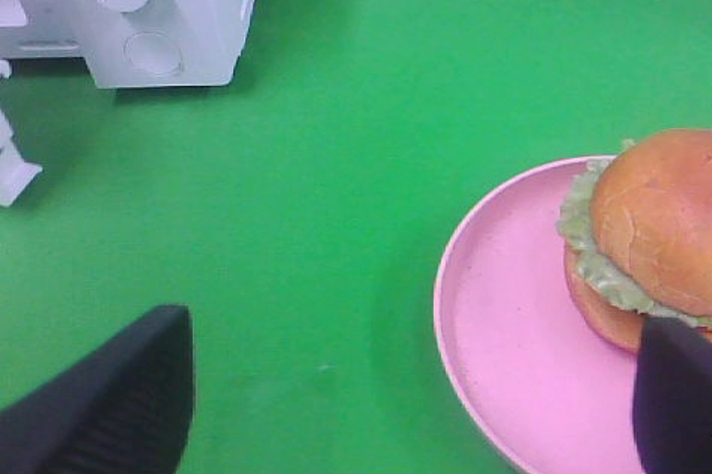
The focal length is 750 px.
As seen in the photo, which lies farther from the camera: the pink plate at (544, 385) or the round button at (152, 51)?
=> the round button
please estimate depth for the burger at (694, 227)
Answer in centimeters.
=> 32.2 centimeters
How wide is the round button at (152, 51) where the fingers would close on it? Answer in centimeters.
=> 3.5 centimeters
